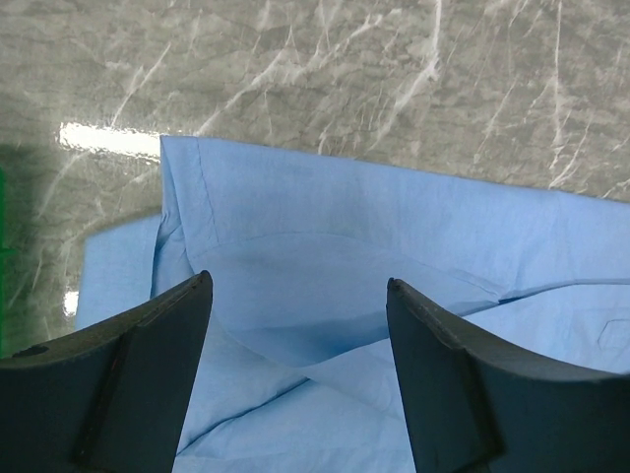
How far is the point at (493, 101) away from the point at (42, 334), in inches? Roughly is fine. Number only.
14
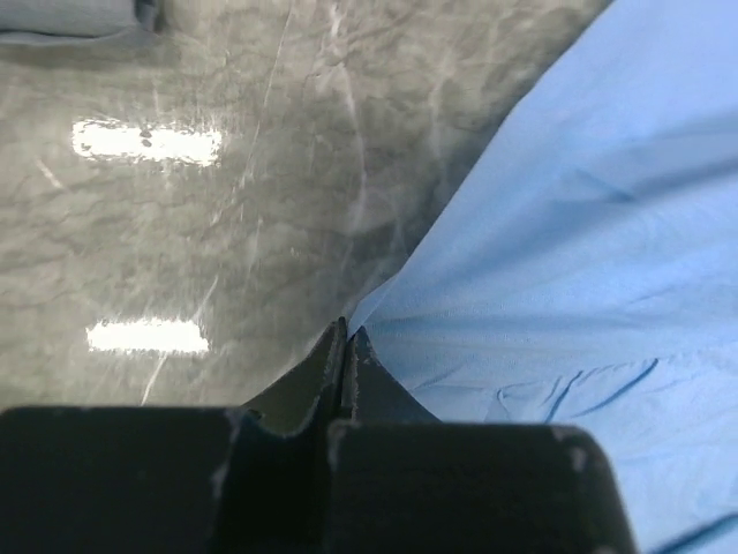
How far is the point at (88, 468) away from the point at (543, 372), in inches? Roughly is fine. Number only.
9
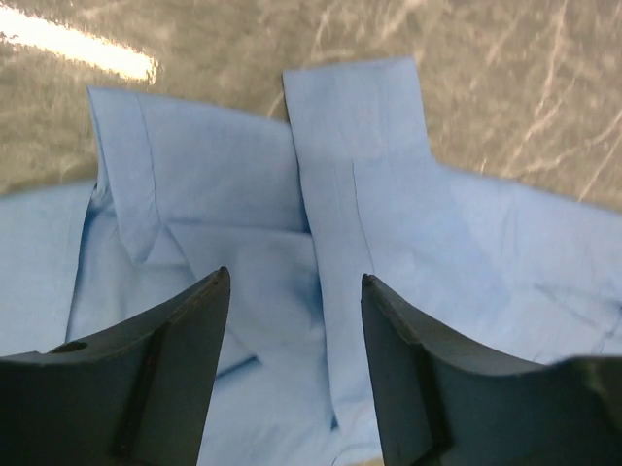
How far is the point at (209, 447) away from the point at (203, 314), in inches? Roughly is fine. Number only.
8
